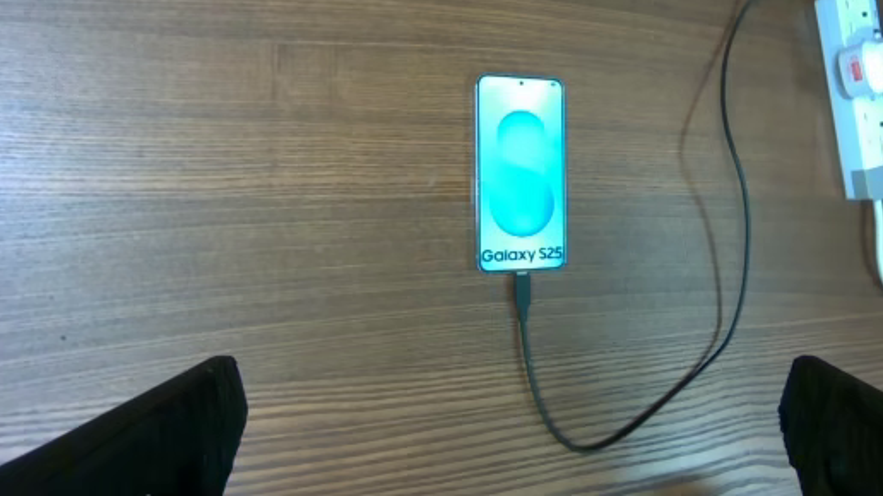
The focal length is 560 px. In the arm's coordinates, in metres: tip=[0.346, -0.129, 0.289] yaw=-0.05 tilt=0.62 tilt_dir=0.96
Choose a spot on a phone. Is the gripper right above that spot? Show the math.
Phone: at (519, 101)
Going straight down, the gripper lands at: (358, 260)
Gap right in the image ≈ 0.113 m
Gap up in the image ≈ 0.118 m
Image right, in the arm's axes = (cos(yaw), sin(yaw)) = (cos(-0.05), sin(-0.05)) = (0.999, -0.050)
Image up, in the arm's axes = (-sin(yaw), cos(yaw)) = (0.050, 0.999)
Move = gap right * image right + gap up * image up = 0.113 * (0.999, -0.050) + 0.118 * (0.050, 0.999) = (0.119, 0.112) m
New position = tip + move = (0.346, -0.129) + (0.119, 0.112) = (0.465, -0.017) m
Distance to move = sqrt(0.119^2 + 0.112^2) = 0.163 m
Lined up (within 0.02 m)? 0.163 >= 0.02, so no
